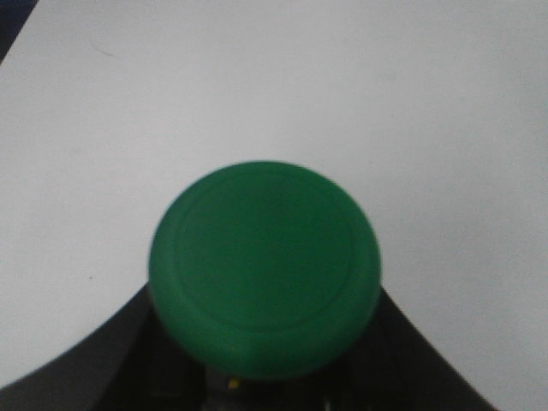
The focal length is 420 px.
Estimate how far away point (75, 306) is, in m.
0.147
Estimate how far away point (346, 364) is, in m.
0.078
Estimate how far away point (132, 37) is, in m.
0.241
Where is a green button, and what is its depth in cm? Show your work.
Pixel: (265, 267)
Endpoints: (149, 270), (379, 270)
Span in pixels = 379 - 149 = 230 px
Actual span ≈ 4.0 cm
Depth = focal length · actual span / span in pixels = 420 · 4.0 / 230 = 7.3 cm
